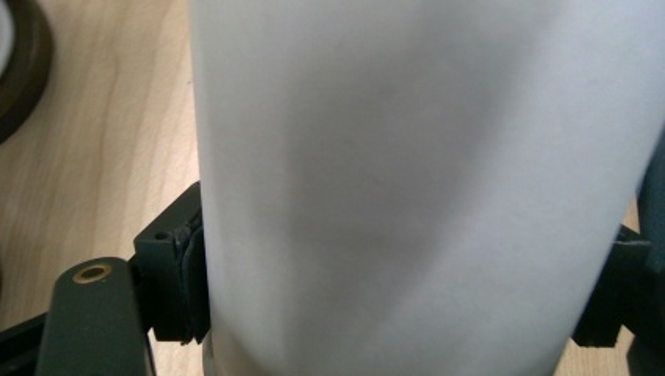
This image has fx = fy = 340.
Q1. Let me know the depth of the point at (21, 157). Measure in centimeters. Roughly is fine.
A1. Depth: 14 cm.

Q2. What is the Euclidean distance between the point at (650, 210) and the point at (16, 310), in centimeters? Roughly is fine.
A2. It comes to 28 cm.

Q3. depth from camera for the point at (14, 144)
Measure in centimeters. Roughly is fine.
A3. 14 cm.

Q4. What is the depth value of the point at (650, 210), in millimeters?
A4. Somewhere near 163 mm.

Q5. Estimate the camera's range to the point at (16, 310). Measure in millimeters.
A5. It's 130 mm away.

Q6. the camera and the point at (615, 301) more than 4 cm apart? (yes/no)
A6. yes

